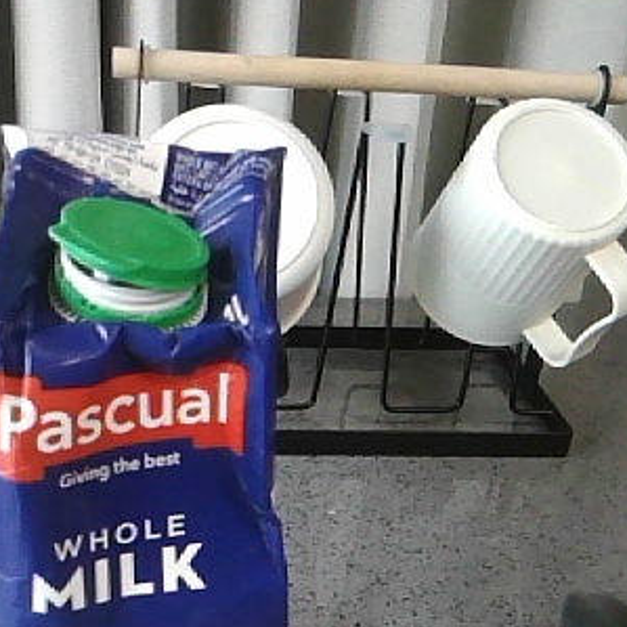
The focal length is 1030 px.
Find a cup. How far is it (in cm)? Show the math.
Pixel: (542, 198)
Edge pixels: (481, 344), (615, 132)
Apparent size = √((615 − 481)² + (344 − 132)²) = 251 px
Physical size ≈ 11.4 cm
Distance = focal length × physical size / apparent size = 1030 × 11.4 / 251 = 46.8 cm
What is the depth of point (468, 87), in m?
0.477
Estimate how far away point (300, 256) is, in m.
0.407
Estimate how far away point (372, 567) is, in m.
0.427
